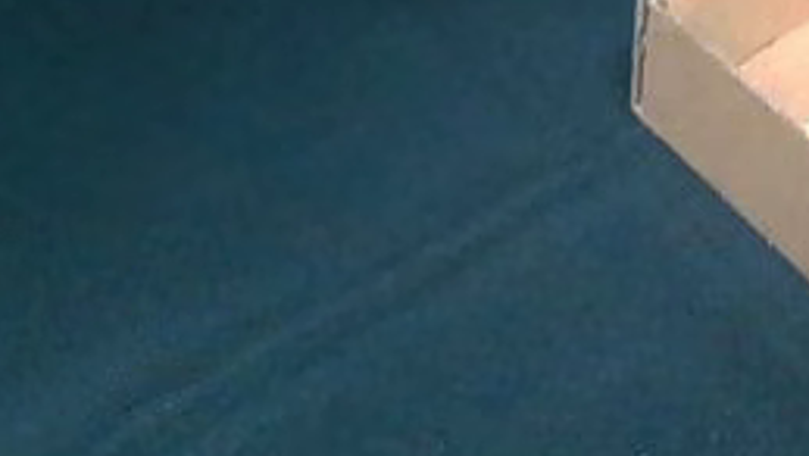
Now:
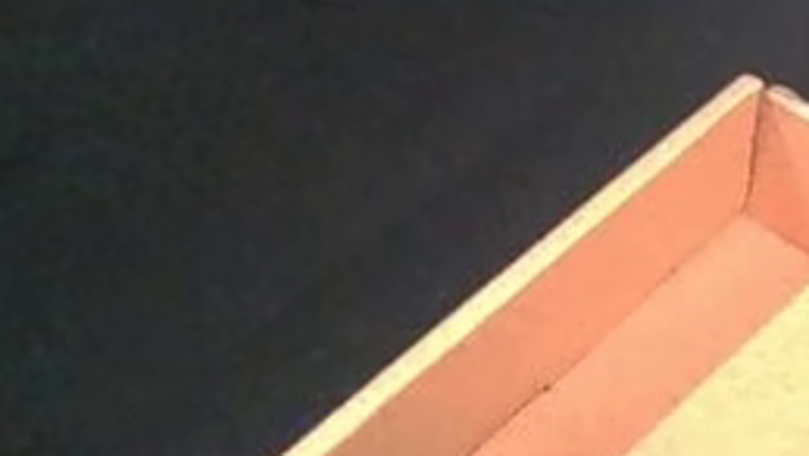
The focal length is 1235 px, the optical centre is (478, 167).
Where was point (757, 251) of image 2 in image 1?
out of view
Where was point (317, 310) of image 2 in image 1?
out of view
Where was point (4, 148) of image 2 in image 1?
out of view
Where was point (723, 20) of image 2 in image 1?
out of view
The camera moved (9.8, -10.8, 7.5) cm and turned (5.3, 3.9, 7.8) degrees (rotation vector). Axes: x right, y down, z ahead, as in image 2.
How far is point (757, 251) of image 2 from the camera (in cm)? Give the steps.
Match in image 1: out of view, so can't triangulate
Depth ≈ 27.6 cm
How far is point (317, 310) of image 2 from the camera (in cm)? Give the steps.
Match in image 1: out of view, so can't triangulate
Depth ≈ 27.5 cm
